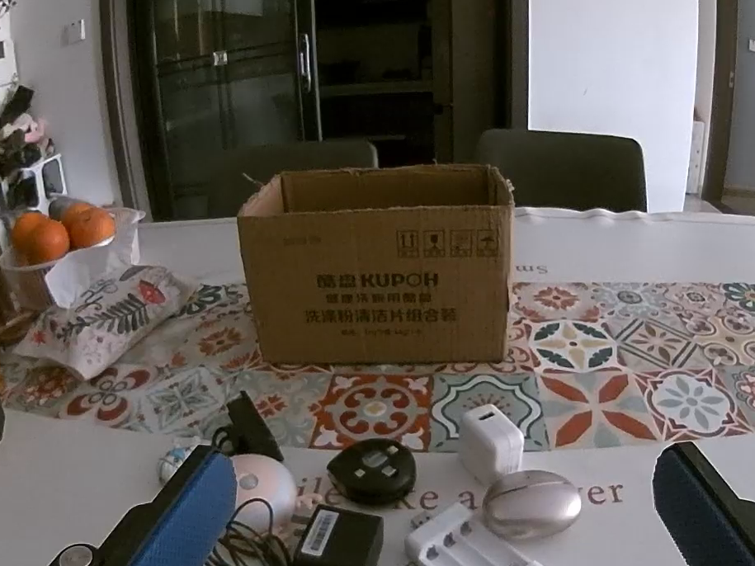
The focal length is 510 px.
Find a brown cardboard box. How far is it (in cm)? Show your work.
Location: (363, 265)
Endpoints: (244, 267), (511, 262)
Span in the image = √((511 - 244)² + (267 - 262)²) = 267 px
True span ≈ 22.6 cm
Distance from the camera = focal length × true span / span in the image = 510 × 22.6 / 267 = 43.2 cm
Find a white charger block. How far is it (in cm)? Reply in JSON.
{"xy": [492, 443], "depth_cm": 31.4}
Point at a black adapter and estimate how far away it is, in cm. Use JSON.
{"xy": [341, 544], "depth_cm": 25.9}
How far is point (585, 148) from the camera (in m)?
1.012
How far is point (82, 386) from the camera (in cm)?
42.7
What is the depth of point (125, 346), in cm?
46.5
